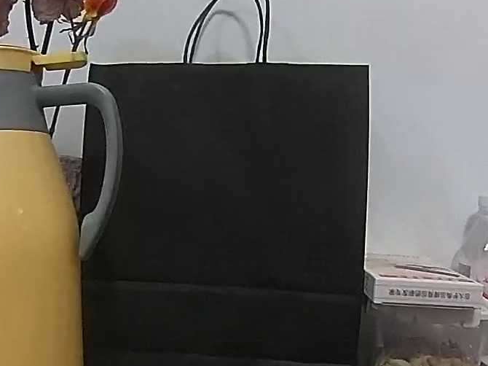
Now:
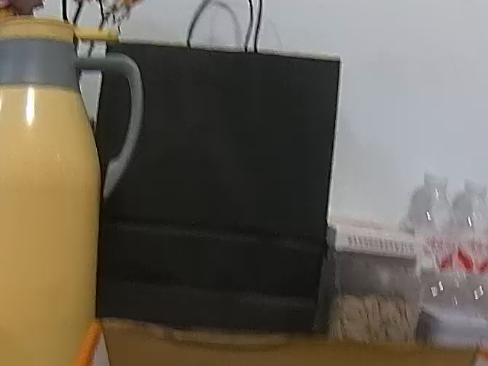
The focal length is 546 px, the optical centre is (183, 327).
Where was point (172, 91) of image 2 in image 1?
[168, 120]
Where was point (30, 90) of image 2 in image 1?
out of view
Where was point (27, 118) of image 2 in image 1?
out of view
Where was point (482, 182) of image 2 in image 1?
out of view
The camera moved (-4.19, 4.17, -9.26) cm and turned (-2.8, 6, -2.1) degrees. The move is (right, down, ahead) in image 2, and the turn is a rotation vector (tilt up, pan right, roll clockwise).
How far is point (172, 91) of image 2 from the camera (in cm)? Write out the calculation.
In image 1: (168, 120)
Lens distortion: too large to triangulate
Estimated depth ≈ 53.8 cm
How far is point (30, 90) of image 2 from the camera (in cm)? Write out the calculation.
In image 1: out of view, so can't triangulate
Estimated depth ≈ 40.9 cm
